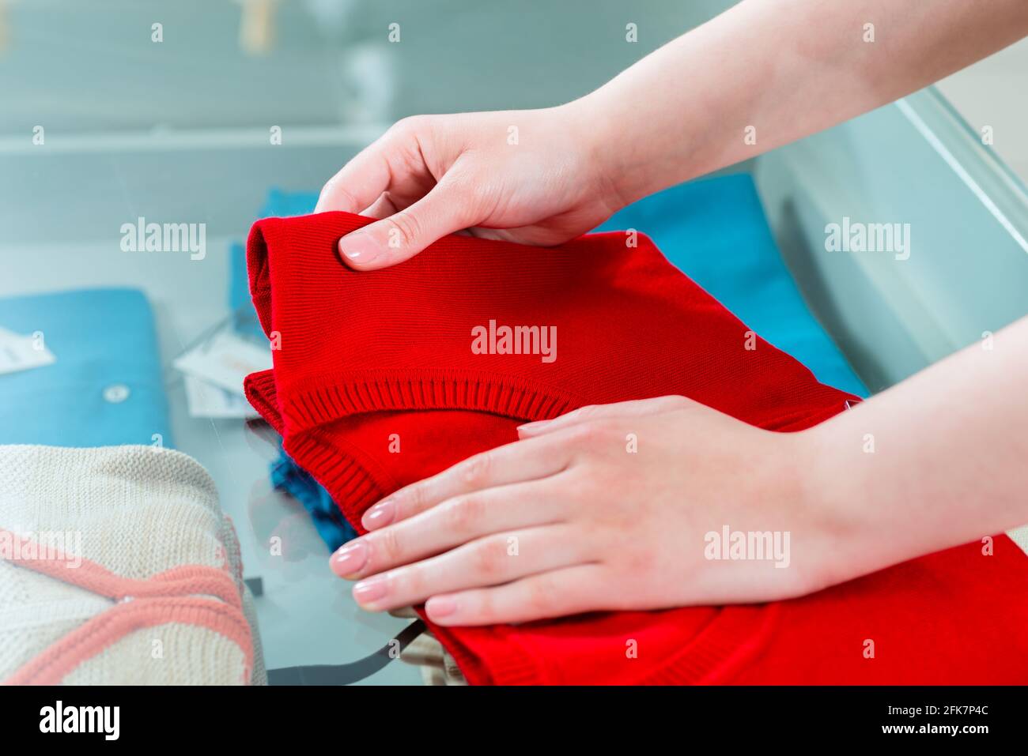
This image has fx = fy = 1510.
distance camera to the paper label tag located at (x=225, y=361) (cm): 84.8
